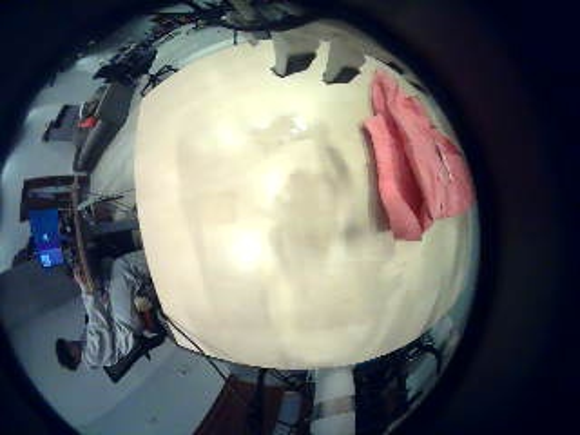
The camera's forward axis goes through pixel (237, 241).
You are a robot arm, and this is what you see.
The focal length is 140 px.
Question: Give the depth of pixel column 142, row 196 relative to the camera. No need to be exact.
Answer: approx. 26 centimetres

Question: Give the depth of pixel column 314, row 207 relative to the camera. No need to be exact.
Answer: approx. 15 centimetres

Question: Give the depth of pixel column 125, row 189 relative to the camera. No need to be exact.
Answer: approx. 143 centimetres

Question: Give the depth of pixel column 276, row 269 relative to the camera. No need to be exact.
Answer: approx. 19 centimetres

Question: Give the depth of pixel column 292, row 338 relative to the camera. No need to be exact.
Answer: approx. 20 centimetres

